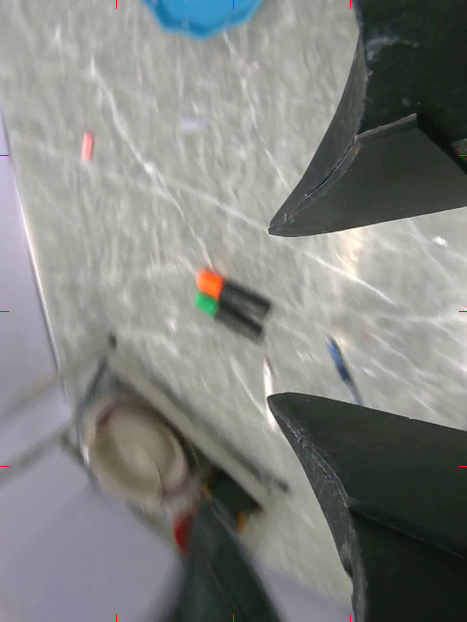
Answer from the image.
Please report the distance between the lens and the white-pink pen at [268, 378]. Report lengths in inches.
Around 21.7 inches
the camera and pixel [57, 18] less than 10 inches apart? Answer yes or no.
No
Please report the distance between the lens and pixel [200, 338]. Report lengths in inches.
Around 22.9 inches
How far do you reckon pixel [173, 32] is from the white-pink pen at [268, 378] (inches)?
Around 17.6 inches
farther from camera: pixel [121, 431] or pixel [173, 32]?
Pixel [121, 431]
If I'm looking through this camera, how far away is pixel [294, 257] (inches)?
Around 18.2 inches
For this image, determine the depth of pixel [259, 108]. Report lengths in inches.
Around 16.3 inches
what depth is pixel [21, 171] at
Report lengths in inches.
Around 24.5 inches
